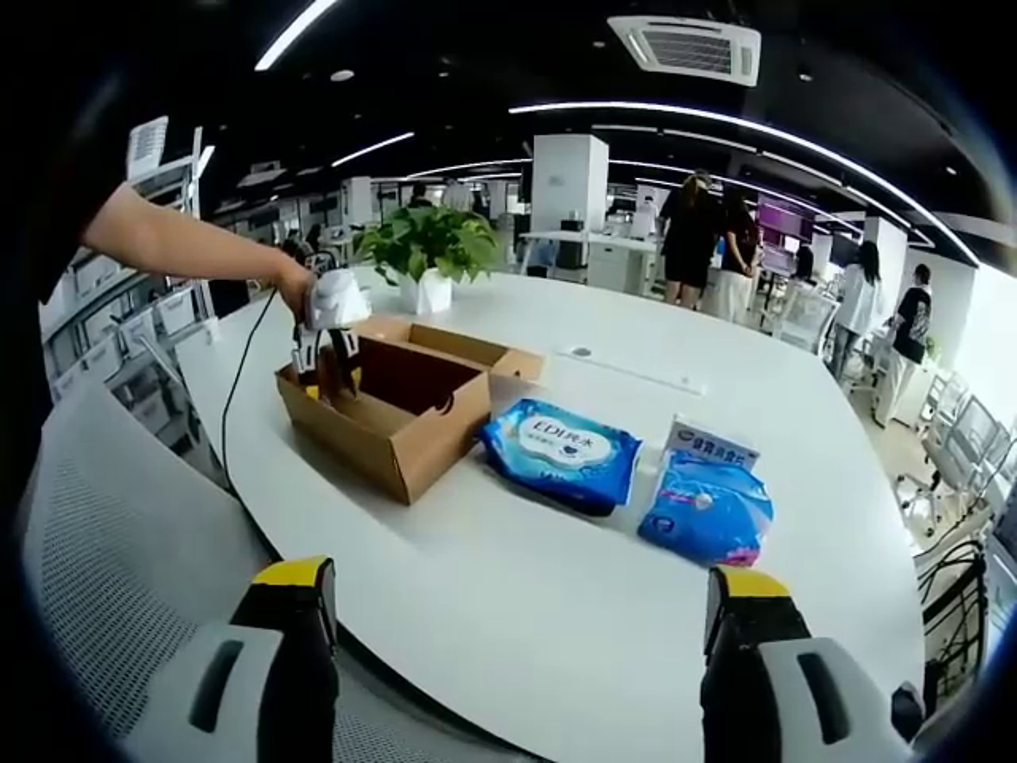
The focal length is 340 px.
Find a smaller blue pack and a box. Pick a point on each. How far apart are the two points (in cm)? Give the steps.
Smaller blue pack: at (574, 460), depth: about 34.5 cm
Box: at (407, 393), depth: about 48.0 cm
Offset in the image plane: about 23.7 cm
Depth offset = 48.0 - 34.5 = 13.5 cm
Total distance = sqrt(offset in the image plane^2 + depth offset^2) = sqrt(23.7^2 + 13.5^2) = 27.3 cm
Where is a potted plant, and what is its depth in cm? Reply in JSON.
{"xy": [429, 245], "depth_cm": 72.5}
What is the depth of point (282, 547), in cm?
26.6
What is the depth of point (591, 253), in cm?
309.0
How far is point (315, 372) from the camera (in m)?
0.40
